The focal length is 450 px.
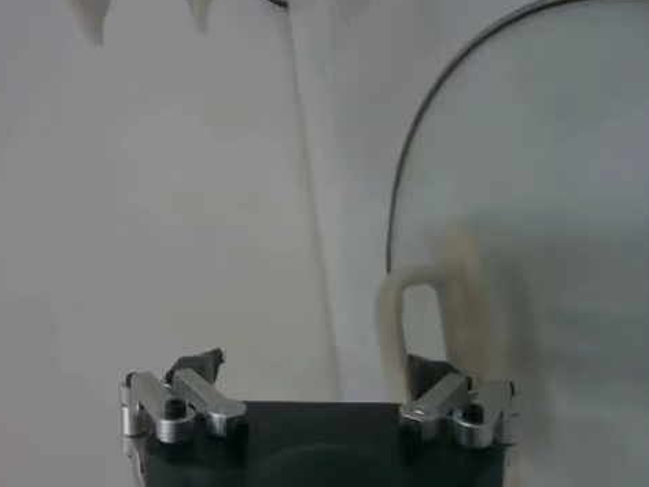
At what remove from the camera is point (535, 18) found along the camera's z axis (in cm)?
20.9

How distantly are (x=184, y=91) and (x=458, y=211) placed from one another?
1.211ft

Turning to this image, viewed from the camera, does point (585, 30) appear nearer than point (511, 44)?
Yes

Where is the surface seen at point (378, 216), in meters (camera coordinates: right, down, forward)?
(0.044, -0.023, 0.384)

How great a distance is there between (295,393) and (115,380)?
20.7 centimetres

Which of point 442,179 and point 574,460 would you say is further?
point 442,179

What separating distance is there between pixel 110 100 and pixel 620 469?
54.2cm

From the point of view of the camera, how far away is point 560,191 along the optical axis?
20.6 cm

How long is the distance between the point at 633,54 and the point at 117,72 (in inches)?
19.56

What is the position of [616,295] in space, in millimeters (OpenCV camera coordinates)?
(116, 21, 187)

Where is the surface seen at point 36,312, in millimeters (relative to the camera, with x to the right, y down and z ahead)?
(-322, 76, 479)

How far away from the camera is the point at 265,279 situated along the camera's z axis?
52.8 centimetres

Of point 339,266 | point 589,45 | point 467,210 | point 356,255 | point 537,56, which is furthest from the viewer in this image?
point 339,266

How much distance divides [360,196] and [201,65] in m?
0.26

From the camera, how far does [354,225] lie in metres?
0.43

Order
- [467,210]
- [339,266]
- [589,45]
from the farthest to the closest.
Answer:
[339,266] → [467,210] → [589,45]

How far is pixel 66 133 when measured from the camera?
0.49 m

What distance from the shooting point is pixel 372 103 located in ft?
1.23

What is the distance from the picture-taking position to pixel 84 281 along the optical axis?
1.608 ft

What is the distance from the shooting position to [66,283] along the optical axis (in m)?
0.49

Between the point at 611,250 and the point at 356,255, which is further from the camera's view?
the point at 356,255

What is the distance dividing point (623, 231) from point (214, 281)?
0.42m

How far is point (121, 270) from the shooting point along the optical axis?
498 mm
